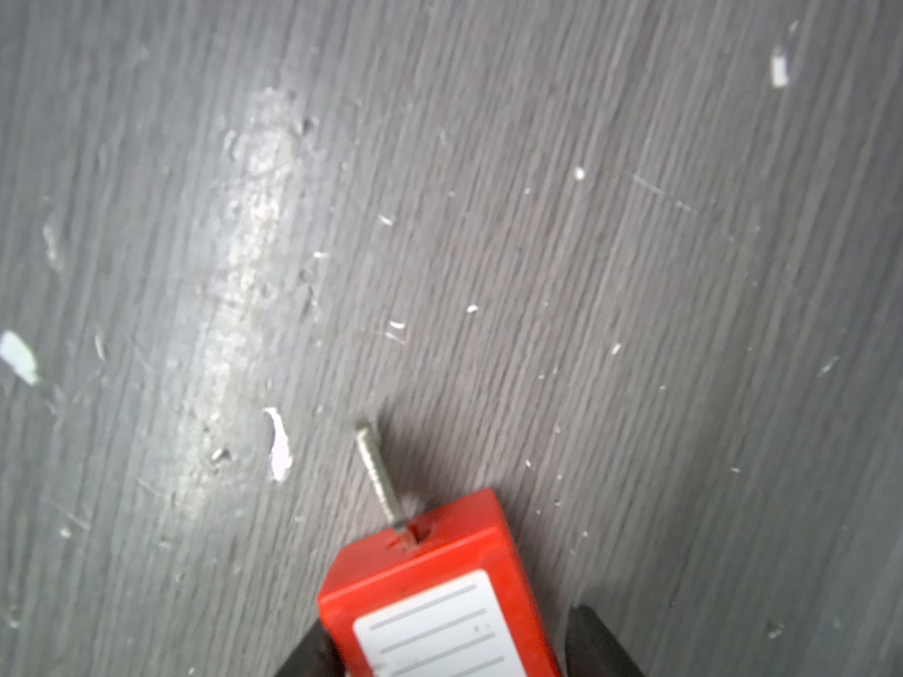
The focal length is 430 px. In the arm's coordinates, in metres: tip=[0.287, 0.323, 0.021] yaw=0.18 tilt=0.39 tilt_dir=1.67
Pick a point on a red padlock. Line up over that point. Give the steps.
Red padlock: pixel (445, 631)
Going straight down, the gripper lands at: (454, 626)
Offset right in the image: about -0.003 m
Offset up in the image: about 0.009 m
Image right, in the arm's axes = (cos(yaw), sin(yaw)) = (cos(0.18), sin(0.18)) = (0.984, 0.179)
Image up, in the arm's axes = (-sin(yaw), cos(yaw)) = (-0.179, 0.984)
Move = offset right * image right + offset up * image up = -0.003 * (0.984, 0.179) + 0.009 * (-0.179, 0.984) = (-0.005, 0.008) m
Target = tip + move = (0.287, 0.323) + (-0.005, 0.008) = (0.282, 0.331) m
Length of the move = sqrt((-0.005)^2 + 0.008^2) = 0.009 m
Lined up to begin with (within 0.02 m)? 0.009 < 0.02, so yes
